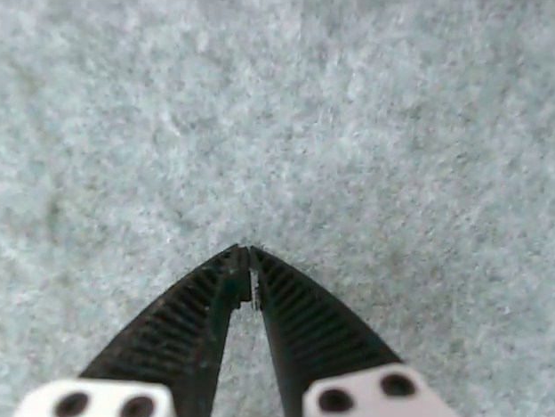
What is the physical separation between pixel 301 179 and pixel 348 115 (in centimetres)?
2.3

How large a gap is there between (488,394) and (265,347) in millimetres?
87

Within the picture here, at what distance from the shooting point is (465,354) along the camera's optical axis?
0.145m

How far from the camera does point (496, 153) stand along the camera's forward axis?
0.125 meters

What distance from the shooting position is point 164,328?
0.094 metres

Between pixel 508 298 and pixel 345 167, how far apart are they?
0.076 meters

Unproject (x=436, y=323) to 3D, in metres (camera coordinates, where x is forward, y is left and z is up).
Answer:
(0.140, -0.054, -0.039)

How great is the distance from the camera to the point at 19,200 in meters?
0.112

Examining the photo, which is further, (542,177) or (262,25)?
(542,177)

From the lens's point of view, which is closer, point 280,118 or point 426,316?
point 280,118

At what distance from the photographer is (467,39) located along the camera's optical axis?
0.373ft

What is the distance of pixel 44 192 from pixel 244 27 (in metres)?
0.071

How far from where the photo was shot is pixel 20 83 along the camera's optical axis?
103 mm

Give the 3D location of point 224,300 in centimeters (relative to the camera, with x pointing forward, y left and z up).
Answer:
(10.8, 1.4, -2.5)

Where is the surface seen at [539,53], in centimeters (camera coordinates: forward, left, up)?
(11.7, -7.6, 4.5)

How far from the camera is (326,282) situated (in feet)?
0.427

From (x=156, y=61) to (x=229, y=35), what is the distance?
0.81 inches

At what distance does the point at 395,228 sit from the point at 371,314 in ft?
0.100

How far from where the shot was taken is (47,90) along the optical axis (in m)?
0.105

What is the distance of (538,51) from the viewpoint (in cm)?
11.7

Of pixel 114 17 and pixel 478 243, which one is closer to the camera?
pixel 114 17
